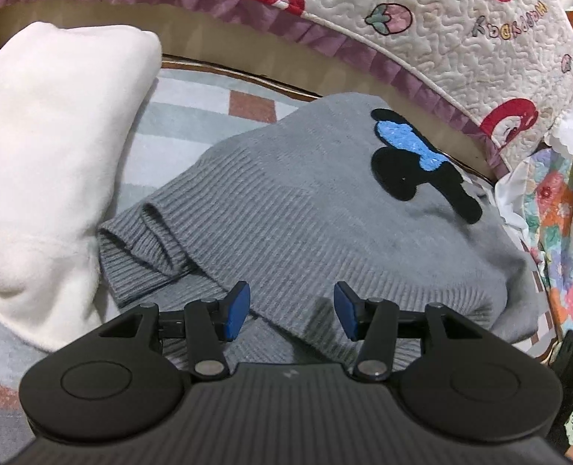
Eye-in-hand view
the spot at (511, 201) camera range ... 647mm
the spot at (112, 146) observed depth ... 176mm
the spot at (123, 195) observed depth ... 216mm
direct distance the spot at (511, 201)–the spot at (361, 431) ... 916mm
